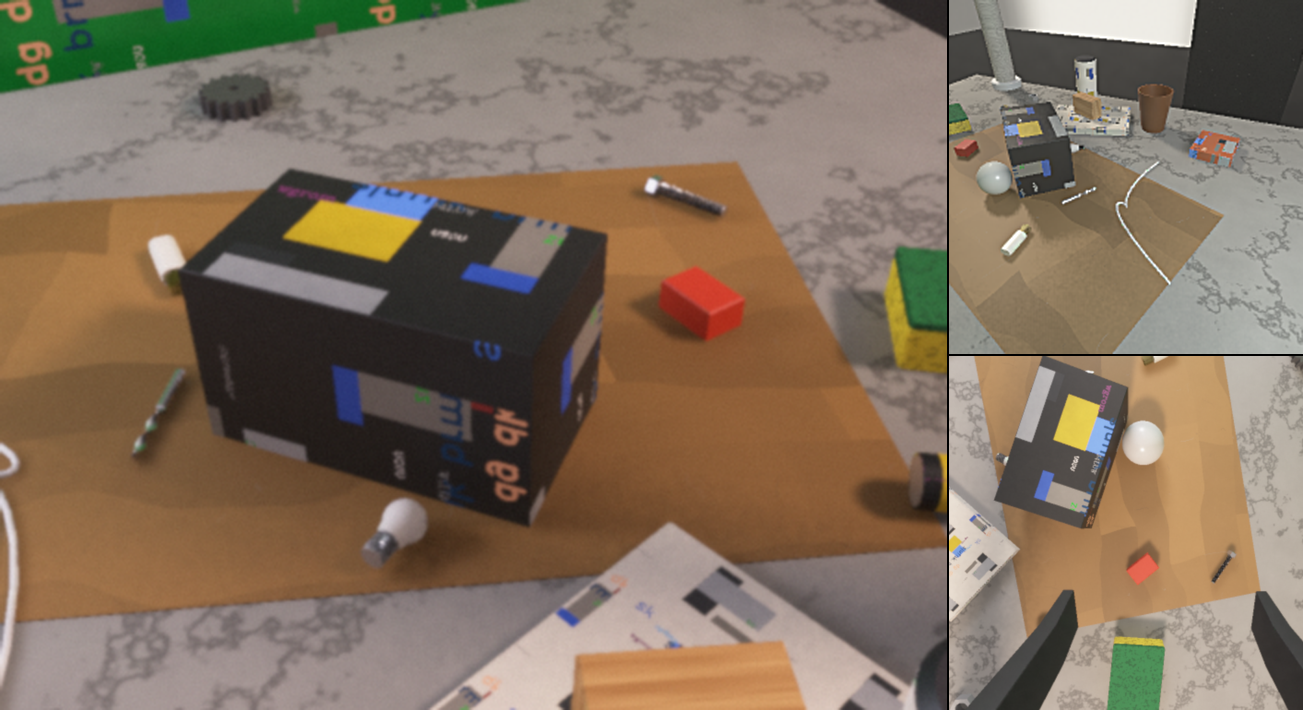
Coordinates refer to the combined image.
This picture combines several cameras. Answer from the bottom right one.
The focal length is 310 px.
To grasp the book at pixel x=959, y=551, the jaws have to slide left.
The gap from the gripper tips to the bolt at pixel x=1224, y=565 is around 30.8 centimeters.
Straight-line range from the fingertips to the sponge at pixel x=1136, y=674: 30.5 centimeters.
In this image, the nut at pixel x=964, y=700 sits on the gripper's left.
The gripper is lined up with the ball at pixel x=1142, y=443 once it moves 2.8 centimeters to the left and 5.4 centimeters up.
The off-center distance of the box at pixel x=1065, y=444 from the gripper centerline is 10.9 centimeters to the left.
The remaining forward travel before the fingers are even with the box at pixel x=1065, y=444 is 21.7 centimeters.
